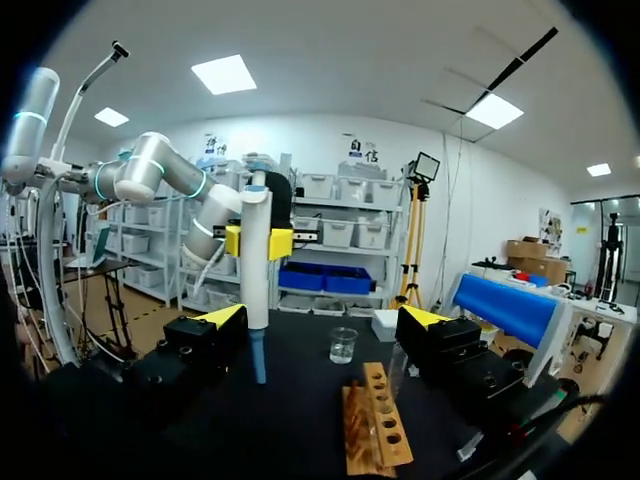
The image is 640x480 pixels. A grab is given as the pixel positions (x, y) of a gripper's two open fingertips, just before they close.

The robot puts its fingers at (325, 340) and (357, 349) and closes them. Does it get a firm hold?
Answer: Yes

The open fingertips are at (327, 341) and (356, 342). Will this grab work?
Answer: Yes

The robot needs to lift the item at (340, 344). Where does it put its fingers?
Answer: [[325, 340], [358, 344]]

